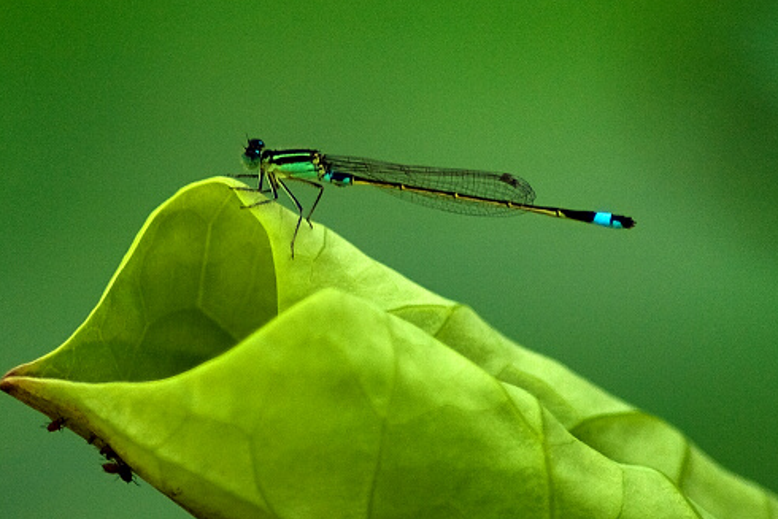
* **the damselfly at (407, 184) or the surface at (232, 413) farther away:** The damselfly at (407, 184).
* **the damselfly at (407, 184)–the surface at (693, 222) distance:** 4.1 centimetres.
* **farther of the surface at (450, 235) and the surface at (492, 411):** The surface at (450, 235).
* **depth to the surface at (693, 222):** 11.4 centimetres.
